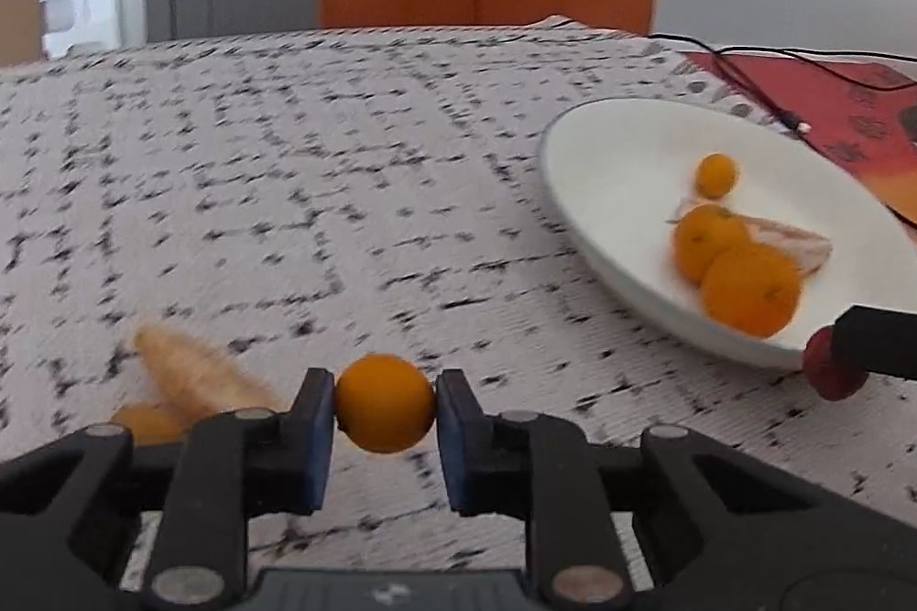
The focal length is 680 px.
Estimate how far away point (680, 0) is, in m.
1.128
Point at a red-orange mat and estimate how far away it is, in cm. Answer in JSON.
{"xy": [855, 106], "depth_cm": 55.7}
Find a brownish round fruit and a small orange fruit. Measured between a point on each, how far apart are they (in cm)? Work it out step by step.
Brownish round fruit: pixel (146, 422), depth ≈ 18.4 cm
Small orange fruit: pixel (384, 400), depth ≈ 13.2 cm
Gap across the image ≈ 7.3 cm
Depth gap = 18.4 - 13.2 = 5.2 cm
Straight-line distance = sqrt(gap across the image^2 + depth gap^2) = sqrt(7.3^2 + 5.2^2) = 9.0 cm
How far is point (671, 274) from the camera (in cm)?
29.1
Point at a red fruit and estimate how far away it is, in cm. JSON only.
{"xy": [829, 375], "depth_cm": 17.4}
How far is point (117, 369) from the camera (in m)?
0.220
